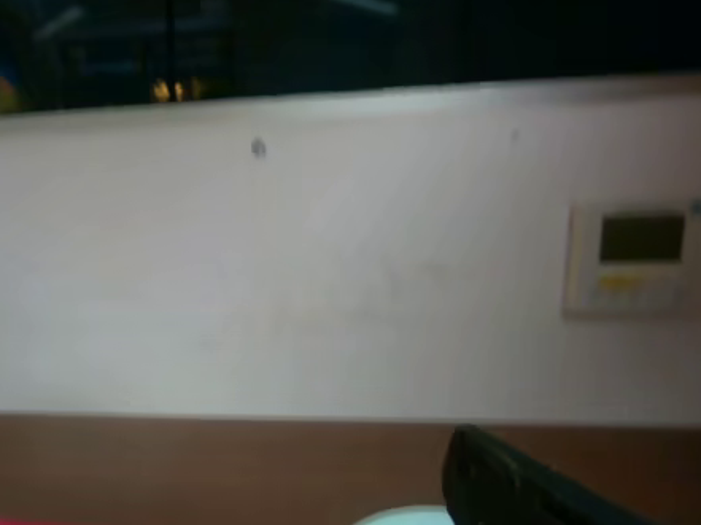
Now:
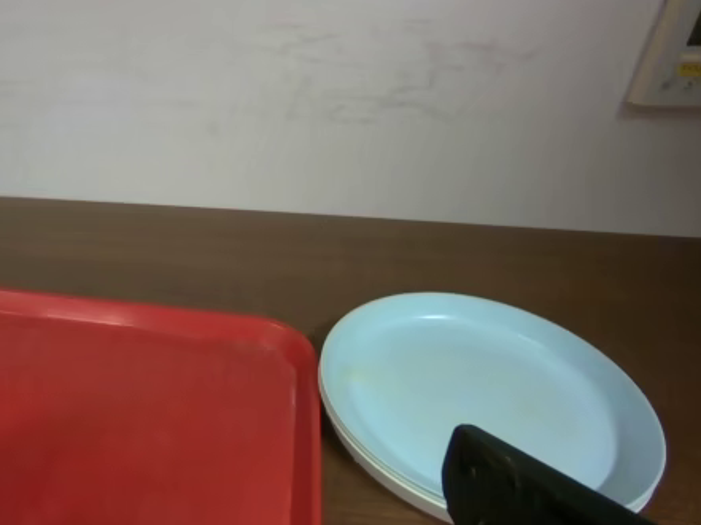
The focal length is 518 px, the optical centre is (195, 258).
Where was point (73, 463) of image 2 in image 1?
out of view
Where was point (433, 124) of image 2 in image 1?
[403, 333]
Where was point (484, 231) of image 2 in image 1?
[469, 429]
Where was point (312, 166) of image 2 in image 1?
[300, 373]
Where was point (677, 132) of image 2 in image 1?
[619, 332]
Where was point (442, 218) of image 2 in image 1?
[429, 417]
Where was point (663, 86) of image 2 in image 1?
[593, 295]
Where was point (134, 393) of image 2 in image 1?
out of view
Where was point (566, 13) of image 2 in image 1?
[496, 240]
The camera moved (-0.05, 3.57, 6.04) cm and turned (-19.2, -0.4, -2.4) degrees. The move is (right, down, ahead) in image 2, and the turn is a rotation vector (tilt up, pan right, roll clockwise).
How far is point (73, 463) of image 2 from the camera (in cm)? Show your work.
In image 1: out of view, so can't triangulate
Depth by eye ≈ 29.5 cm
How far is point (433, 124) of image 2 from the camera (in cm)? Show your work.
In image 1: (403, 333)
Lens distortion: small
Corrected for the turn = (403, 333) rotated by (19.2, 0.4, 2.4) degrees = (409, 167)
Parallax in y = 167 - 124 = 43 px
Pixels from centre = 167 - 258 = -91 px
Depth = (focal length * move down - pixels from centre * move ahead) / parallax = (518 * 3.57 - (-91) * 6.04) / 43 = (1849.26 - (-549.64)) / 43 = 2398.9 / 43 = 55.8 cm
